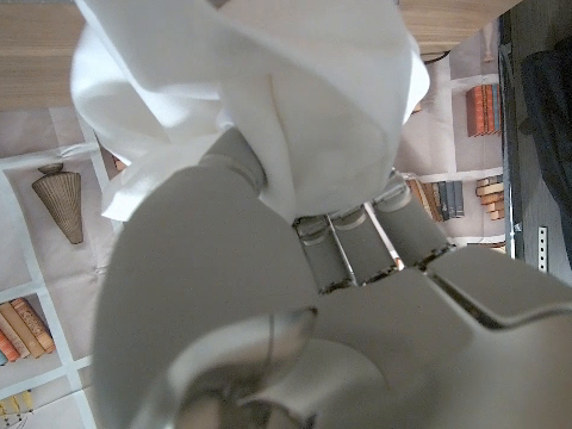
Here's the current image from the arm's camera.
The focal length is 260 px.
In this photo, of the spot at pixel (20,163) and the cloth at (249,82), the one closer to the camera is the cloth at (249,82).
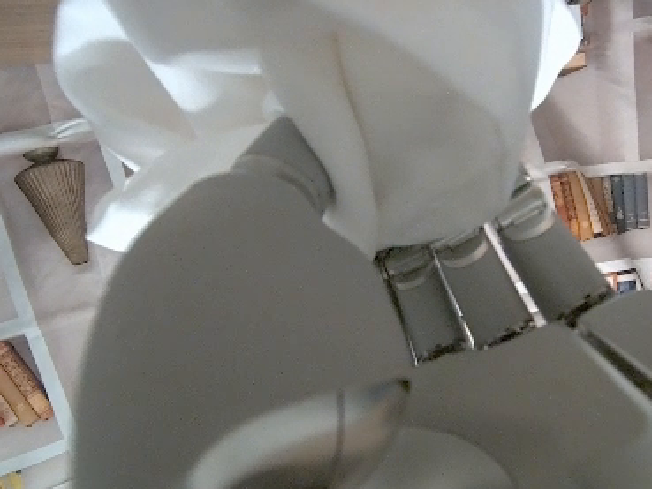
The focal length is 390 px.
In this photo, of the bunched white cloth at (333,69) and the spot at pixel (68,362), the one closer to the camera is the bunched white cloth at (333,69).
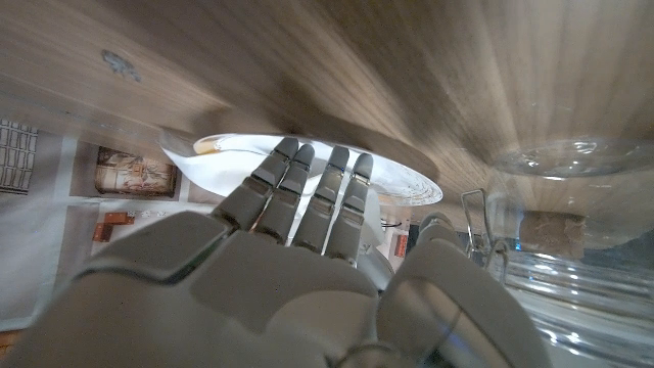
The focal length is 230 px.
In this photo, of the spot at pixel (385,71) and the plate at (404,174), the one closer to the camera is the spot at pixel (385,71).
